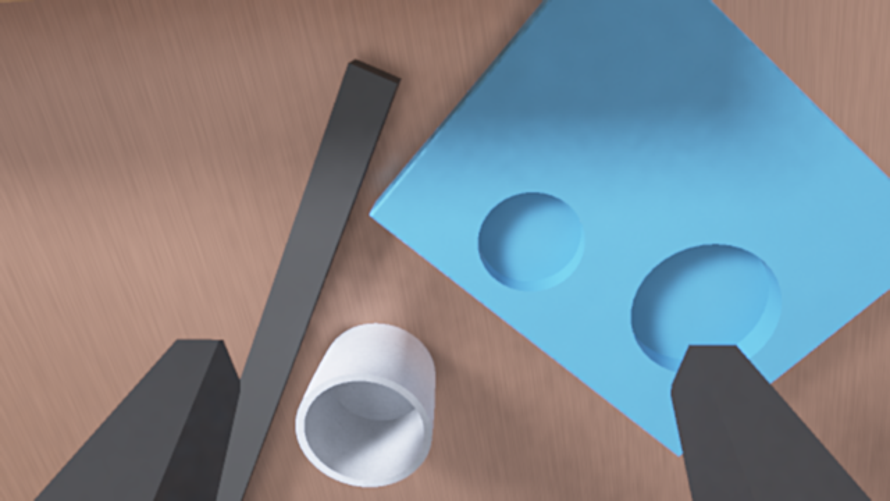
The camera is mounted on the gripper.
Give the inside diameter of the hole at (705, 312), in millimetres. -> 33 millimetres.
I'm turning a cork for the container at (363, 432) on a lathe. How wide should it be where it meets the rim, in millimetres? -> 27 millimetres.
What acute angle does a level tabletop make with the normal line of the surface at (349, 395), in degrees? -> 90°.
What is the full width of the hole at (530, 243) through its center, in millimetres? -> 23 millimetres.
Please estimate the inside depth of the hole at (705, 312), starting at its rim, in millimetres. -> 7 millimetres.
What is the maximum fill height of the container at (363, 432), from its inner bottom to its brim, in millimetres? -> 22 millimetres.
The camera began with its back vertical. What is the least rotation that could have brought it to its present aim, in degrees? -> 68°.
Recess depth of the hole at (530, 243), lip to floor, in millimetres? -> 6 millimetres.
